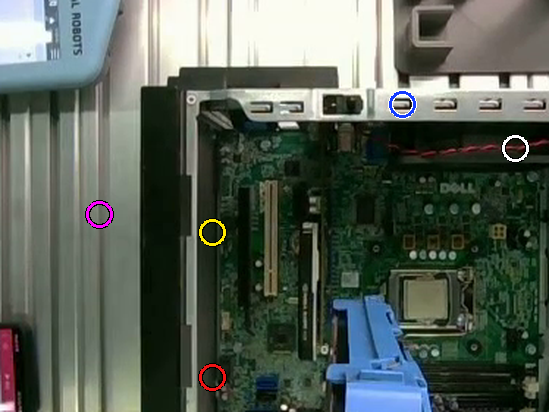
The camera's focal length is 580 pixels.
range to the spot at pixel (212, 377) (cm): 42
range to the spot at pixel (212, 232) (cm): 42
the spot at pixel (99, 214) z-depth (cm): 48
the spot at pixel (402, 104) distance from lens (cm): 28
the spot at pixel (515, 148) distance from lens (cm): 28
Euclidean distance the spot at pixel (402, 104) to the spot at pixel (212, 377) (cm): 24
